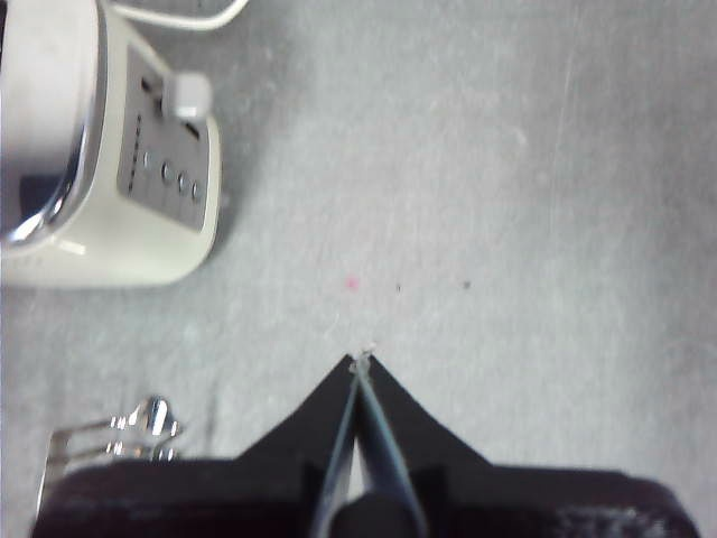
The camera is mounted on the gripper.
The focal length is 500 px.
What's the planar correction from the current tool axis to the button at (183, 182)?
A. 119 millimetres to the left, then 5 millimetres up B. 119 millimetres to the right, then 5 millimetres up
A
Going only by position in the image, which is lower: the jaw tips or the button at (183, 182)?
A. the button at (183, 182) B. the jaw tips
B
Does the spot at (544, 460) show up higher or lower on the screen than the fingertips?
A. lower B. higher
A
